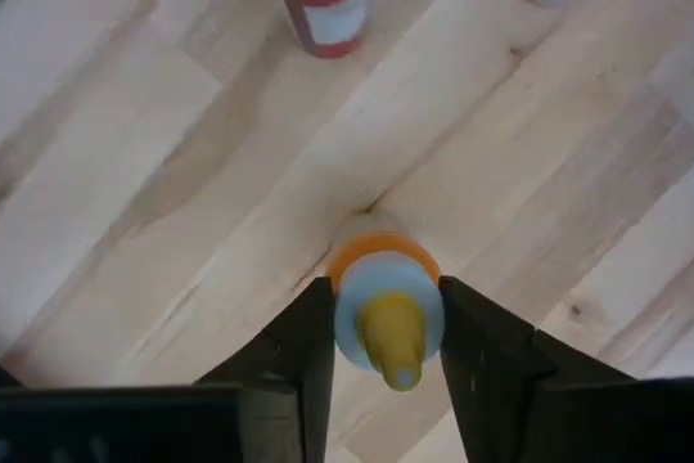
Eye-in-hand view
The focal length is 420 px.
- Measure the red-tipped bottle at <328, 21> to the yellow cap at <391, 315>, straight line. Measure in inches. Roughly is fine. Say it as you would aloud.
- four inches
